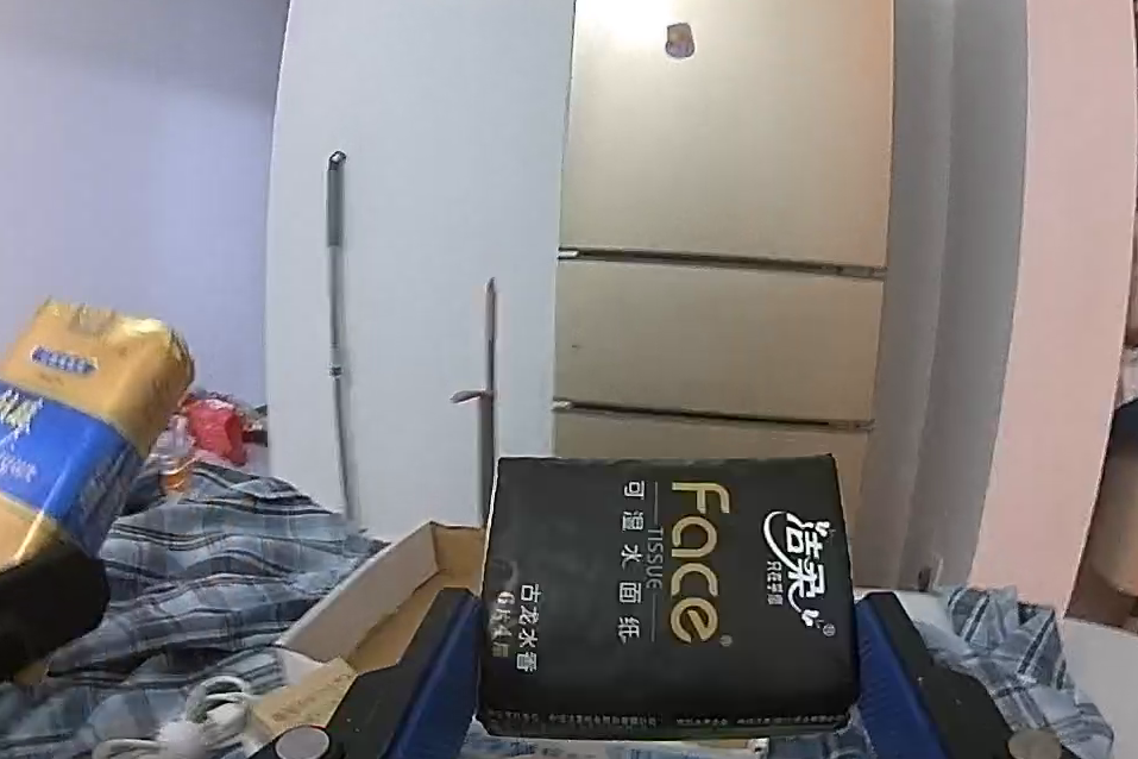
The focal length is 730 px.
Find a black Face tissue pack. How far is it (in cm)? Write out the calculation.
Position in the image: (662, 593)
Edge pixels: (483, 599), (852, 596)
Apparent size = sqrt((852 - 483)**2 + (599 - 596)**2) = 369 px
Real size ~ 6.0 cm
Distance = focal length * real size / apparent size = 730 * 6.0 / 369 = 11.9 cm
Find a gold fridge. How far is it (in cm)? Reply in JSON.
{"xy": [727, 142], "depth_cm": 108.1}
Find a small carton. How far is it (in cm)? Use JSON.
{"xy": [309, 701], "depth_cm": 27.1}
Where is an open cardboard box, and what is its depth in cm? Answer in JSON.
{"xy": [407, 582], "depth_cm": 45.3}
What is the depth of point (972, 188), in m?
1.38
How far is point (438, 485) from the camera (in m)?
1.80
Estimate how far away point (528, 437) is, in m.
1.75
